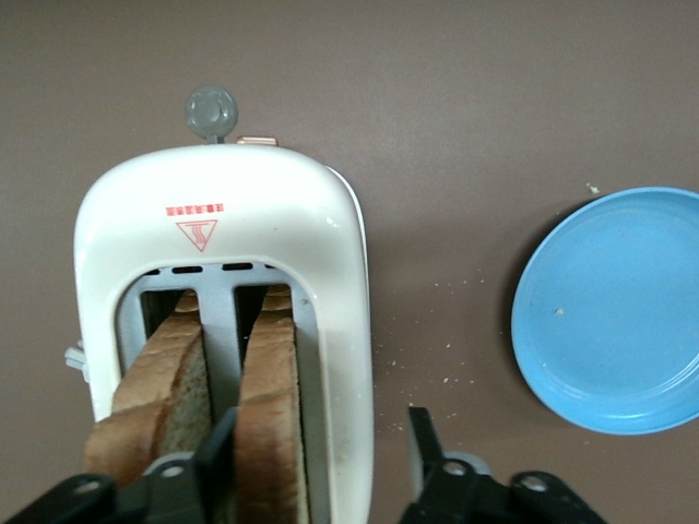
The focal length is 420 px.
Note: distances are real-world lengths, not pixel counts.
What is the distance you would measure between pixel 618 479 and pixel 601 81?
34.2 centimetres

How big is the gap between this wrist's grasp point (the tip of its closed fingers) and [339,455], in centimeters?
3.8

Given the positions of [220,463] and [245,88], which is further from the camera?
[245,88]

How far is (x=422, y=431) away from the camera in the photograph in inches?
5.36

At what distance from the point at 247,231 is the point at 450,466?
117 millimetres

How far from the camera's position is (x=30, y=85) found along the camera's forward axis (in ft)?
1.04

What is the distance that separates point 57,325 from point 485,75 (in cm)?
39.9

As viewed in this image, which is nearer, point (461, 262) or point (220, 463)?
point (220, 463)

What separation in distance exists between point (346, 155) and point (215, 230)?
177 millimetres

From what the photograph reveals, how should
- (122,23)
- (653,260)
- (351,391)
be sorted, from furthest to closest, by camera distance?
(653,260) → (122,23) → (351,391)

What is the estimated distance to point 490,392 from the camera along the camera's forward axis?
362 mm

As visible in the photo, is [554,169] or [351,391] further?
[554,169]

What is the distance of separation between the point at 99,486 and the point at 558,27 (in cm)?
38.1

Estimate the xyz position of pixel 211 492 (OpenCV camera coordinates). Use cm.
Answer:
(-4.1, 6.6, 12.2)

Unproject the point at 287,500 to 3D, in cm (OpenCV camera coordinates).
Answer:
(-2.0, 7.0, 12.7)

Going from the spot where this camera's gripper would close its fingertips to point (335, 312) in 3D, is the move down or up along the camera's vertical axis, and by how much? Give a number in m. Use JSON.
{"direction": "up", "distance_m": 0.042}

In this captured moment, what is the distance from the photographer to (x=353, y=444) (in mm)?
195

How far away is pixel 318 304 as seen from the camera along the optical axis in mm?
184

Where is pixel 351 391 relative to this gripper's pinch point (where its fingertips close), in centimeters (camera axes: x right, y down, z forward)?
(0.9, -0.6, 2.8)

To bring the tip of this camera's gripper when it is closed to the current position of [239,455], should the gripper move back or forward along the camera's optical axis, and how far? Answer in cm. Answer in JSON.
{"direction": "back", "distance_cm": 3.9}

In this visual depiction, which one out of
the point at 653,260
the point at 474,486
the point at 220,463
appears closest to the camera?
the point at 474,486

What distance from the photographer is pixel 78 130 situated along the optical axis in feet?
1.06

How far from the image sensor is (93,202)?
177mm

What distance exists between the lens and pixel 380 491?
37.8cm

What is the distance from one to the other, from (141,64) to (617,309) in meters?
0.42

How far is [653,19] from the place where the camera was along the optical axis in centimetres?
31.3

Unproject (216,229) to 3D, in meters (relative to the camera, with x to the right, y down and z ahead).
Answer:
(-0.057, -0.015, 0.175)
